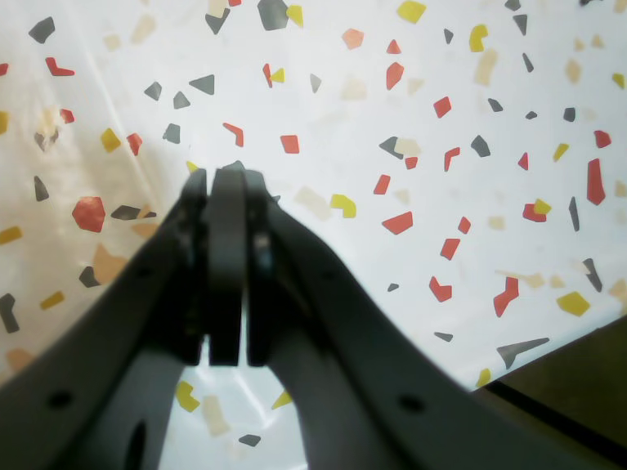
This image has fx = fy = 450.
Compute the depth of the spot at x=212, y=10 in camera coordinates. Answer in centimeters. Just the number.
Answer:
17.9
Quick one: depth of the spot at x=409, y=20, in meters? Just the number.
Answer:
0.208
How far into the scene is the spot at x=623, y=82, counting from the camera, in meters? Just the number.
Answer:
0.243
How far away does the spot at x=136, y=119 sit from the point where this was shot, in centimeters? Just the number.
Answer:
16.9
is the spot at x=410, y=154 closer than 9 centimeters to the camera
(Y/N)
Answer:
N
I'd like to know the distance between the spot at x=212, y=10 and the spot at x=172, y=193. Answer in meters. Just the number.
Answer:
0.076
